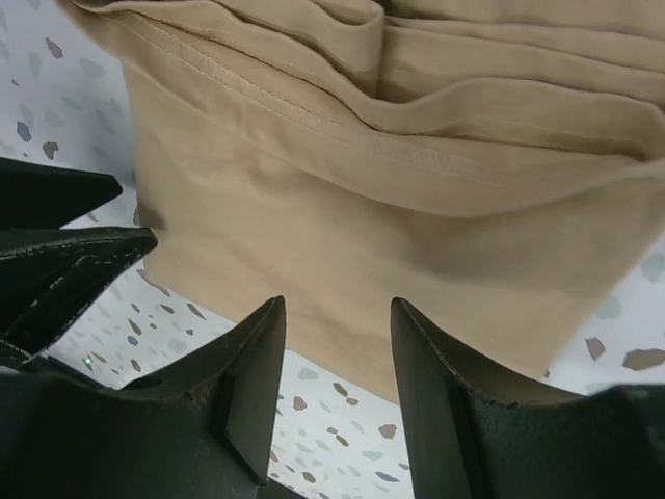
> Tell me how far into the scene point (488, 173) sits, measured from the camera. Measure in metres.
Looks like 0.130 metres.
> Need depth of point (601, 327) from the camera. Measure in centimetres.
Somewhere near 17.5 centimetres.
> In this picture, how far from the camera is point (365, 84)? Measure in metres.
Depth: 0.135 metres.
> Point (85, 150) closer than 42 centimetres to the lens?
yes
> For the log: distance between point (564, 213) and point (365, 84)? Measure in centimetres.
Best guess: 7.8 centimetres.
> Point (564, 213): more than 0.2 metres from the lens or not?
no
